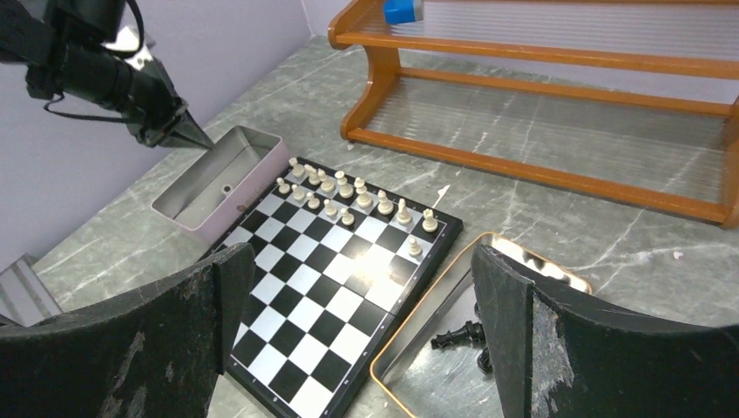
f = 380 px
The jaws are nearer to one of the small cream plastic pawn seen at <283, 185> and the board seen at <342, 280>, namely the board.
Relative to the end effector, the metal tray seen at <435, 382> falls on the right.
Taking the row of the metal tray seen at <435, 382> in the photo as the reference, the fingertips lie above it.
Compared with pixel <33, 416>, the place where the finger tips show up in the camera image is higher.
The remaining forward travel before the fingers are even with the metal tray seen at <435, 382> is 2.3 cm.
